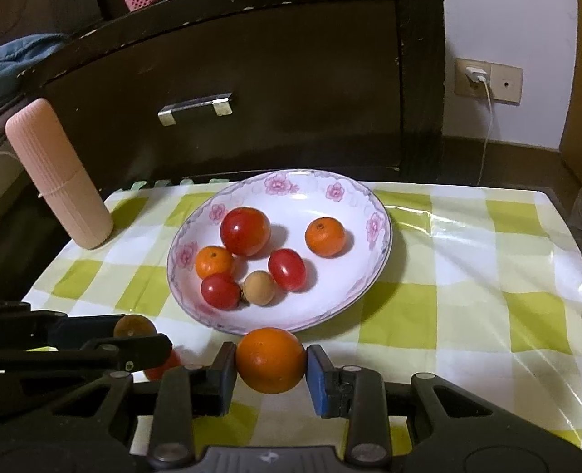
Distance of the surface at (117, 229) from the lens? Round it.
38 cm.
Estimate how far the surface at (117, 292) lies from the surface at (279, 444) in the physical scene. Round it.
22 cm.
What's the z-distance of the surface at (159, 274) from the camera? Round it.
31 cm.
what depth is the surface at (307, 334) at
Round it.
24 cm.
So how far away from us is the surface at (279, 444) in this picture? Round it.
18 cm.
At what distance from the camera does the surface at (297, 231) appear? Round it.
31 cm.
